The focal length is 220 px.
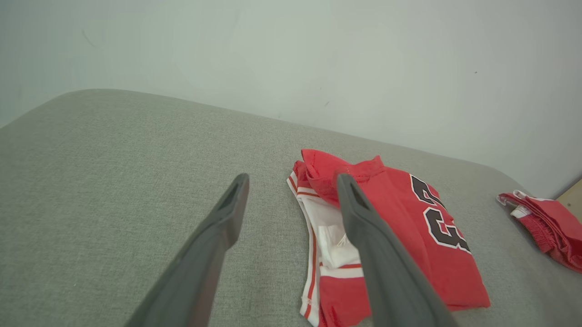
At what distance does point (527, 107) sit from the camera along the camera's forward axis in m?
0.664

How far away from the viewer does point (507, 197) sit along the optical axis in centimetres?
37.7

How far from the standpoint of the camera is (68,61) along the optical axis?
1.594 ft

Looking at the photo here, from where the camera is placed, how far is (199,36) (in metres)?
0.485

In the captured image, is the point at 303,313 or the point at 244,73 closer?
the point at 303,313

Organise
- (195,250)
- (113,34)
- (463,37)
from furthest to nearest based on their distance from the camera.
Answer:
(463,37)
(113,34)
(195,250)

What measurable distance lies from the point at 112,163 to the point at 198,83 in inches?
14.34

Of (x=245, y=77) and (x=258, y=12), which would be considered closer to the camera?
(x=258, y=12)

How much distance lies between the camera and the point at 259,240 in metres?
0.205

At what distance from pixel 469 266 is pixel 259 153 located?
10.50 inches

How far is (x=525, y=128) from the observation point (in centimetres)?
70.8

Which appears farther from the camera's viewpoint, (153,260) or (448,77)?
(448,77)

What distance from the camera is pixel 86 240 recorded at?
0.170 metres

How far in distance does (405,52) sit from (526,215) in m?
0.423

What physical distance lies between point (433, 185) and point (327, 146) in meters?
0.189

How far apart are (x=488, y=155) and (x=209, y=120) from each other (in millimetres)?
926

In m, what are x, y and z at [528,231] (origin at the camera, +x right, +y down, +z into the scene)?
(0.394, 0.121, 0.339)

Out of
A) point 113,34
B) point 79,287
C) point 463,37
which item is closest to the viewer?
point 79,287

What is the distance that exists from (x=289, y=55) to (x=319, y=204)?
0.415 meters

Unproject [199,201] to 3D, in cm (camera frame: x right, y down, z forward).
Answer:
(-8.8, 4.4, 22.1)

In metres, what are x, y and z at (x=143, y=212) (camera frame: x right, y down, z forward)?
(-0.131, 0.050, 0.198)

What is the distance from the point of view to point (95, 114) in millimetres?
300

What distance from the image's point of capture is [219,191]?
9.33 inches
